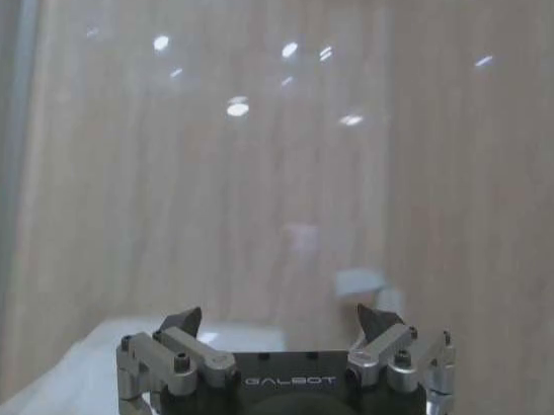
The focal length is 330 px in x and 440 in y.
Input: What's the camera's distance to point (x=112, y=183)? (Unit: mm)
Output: 846 mm
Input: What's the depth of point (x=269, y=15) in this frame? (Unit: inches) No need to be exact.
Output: 36 in
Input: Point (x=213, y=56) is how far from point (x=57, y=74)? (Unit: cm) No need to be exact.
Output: 41 cm
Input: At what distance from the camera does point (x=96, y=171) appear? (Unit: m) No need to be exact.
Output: 0.84 m
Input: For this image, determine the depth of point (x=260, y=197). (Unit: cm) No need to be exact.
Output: 88 cm
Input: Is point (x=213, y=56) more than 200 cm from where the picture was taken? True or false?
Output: False
